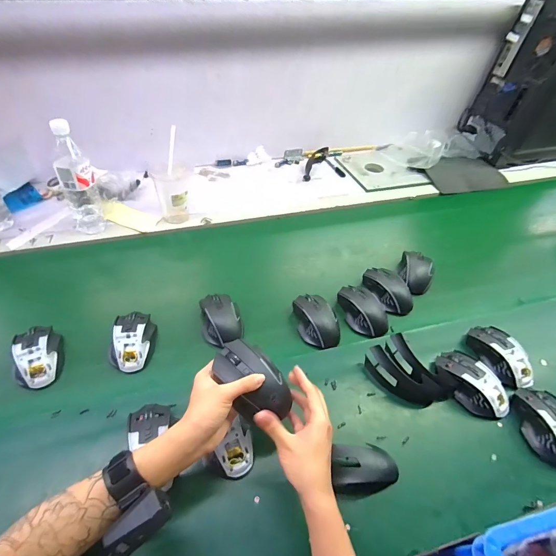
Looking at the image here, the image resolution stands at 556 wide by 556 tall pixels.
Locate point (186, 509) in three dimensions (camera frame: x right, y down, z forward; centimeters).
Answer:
(-12.0, 29.9, 38.5)

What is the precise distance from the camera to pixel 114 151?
84.9 cm

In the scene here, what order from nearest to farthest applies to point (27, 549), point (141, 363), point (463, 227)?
1. point (27, 549)
2. point (141, 363)
3. point (463, 227)

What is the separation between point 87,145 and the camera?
0.794 metres

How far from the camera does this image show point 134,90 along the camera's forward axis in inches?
31.28

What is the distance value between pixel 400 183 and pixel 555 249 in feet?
1.345

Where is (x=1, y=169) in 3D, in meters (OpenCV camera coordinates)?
(-0.631, -0.244, 0.706)

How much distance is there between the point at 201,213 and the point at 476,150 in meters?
0.910

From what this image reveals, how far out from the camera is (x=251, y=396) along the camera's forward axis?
389mm

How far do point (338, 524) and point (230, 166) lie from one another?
93.7 cm

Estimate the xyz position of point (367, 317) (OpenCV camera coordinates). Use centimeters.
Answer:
(15.6, 7.6, 61.9)

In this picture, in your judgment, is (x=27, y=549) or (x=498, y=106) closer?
(x=27, y=549)

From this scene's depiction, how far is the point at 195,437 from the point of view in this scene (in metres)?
0.346

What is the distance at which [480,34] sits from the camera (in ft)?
3.315

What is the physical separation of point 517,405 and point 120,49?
1.004 metres

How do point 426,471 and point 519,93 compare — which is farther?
point 519,93

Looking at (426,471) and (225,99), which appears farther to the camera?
(225,99)

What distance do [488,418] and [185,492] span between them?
1.521 ft

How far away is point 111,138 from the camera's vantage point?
0.826 metres

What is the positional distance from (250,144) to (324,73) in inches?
9.99

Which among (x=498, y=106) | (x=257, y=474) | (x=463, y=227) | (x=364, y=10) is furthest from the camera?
(x=498, y=106)

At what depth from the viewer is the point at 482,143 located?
1.178 m

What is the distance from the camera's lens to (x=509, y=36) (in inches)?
41.01
